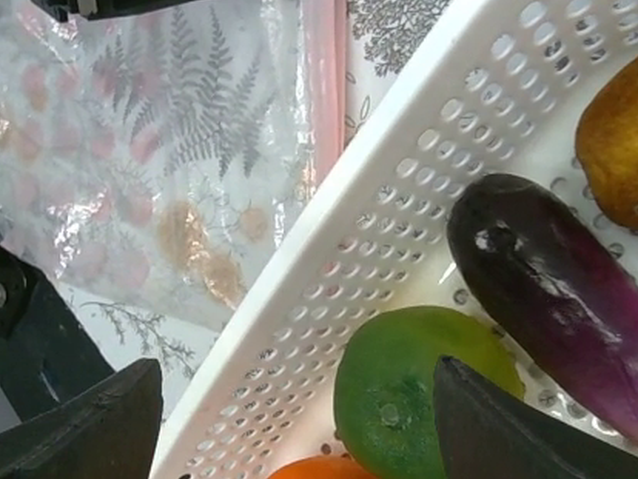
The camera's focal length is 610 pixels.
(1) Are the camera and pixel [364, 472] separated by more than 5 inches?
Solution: yes
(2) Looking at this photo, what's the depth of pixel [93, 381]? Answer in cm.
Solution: I'd estimate 42 centimetres.
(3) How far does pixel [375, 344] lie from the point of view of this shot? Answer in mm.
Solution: Close to 225 millimetres.
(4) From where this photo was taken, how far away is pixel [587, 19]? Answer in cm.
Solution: Somewhere near 20 centimetres.
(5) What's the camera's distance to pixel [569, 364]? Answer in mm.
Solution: Roughly 199 millimetres.
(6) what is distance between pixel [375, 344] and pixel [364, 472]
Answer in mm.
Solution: It comes to 66 millimetres.
